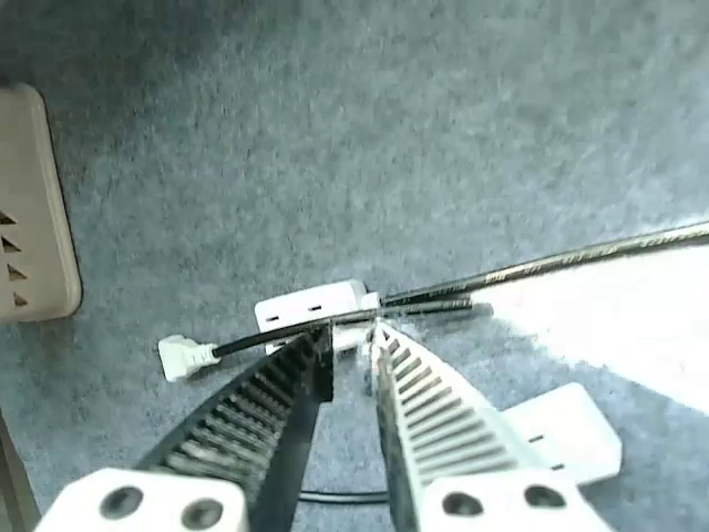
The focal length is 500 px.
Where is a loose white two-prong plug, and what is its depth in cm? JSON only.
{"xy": [178, 357], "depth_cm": 24.9}
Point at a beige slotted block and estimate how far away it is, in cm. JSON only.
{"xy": [33, 212], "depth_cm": 28.0}
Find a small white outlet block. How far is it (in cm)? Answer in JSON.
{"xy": [312, 307], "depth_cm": 21.2}
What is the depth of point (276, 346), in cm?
22.3
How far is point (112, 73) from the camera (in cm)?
26.2
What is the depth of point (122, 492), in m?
0.07
